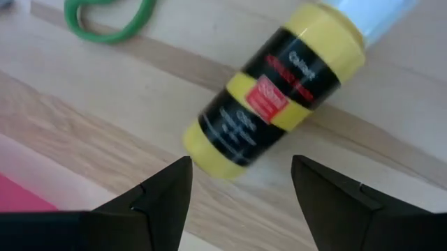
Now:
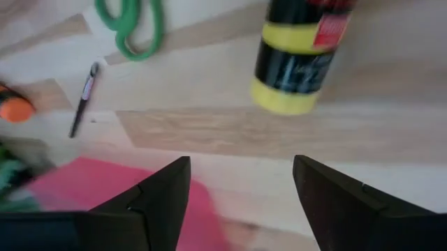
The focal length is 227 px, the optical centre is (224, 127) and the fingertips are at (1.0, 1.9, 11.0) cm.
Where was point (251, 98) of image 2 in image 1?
[182, 143]
